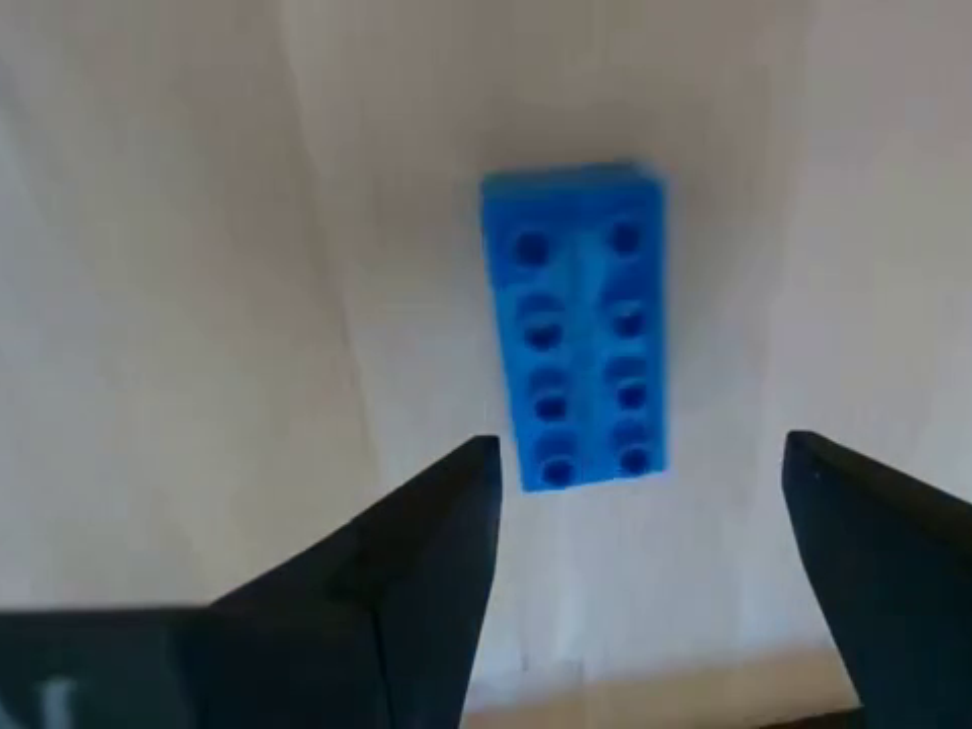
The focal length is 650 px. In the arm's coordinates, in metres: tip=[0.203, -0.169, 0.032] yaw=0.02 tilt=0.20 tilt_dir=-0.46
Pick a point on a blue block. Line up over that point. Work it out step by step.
Blue block: pixel (576, 329)
Going straight down, the gripper lands at: (602, 378)
Gap right in the picture ≈ -0.006 m
Gap up in the picture ≈ 0.012 m
Picture right, in the arm's axes = (cos(yaw), sin(yaw)) = (cos(0.02), sin(0.02)) = (1.000, 0.020)
Picture up, in the arm's axes = (-sin(yaw), cos(yaw)) = (-0.020, 1.000)
Move = gap right × picture right + gap up × picture up = -0.006 × (1.000, 0.020) + 0.012 × (-0.020, 1.000) = (-0.006, 0.012) m
Target = tip + move = (0.203, -0.169) + (-0.006, 0.012) = (0.197, -0.157) m
Distance to move = √((-0.006)² + 0.012²) = 0.013 m
Lined up before moving (within 0.02 m)? 0.013 < 0.02, so yes
